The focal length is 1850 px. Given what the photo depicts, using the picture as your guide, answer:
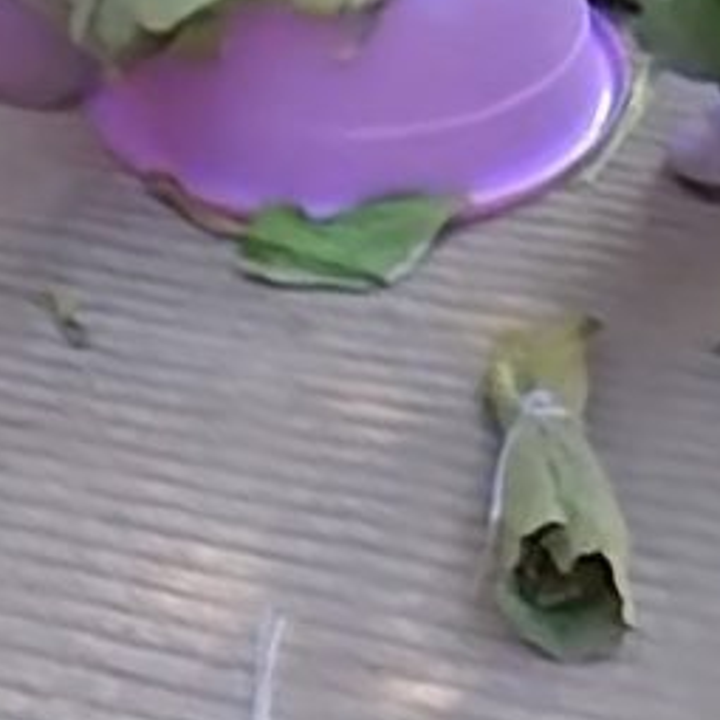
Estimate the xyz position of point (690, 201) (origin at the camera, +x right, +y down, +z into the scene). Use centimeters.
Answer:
(25.2, -12.1, 142.0)

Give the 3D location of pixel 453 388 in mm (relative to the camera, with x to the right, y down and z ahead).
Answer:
(64, 19, 1270)

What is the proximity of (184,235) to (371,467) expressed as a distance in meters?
0.267

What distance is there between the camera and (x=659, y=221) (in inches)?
55.98

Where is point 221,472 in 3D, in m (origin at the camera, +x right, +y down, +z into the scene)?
(-0.093, 0.076, 1.240)

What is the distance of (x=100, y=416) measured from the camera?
4.176 ft

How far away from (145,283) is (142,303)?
2.0 centimetres

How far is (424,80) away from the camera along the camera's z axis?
1.422 meters

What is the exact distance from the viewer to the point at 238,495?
1.220 metres

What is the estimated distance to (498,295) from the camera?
1.340 meters

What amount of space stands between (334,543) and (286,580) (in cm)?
4.1

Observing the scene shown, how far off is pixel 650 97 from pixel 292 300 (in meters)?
0.365

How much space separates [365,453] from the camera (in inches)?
48.95

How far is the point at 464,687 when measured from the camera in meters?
1.100

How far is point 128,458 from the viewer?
124.6 centimetres

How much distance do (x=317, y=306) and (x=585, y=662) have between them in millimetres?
362

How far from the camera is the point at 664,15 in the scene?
108.3cm
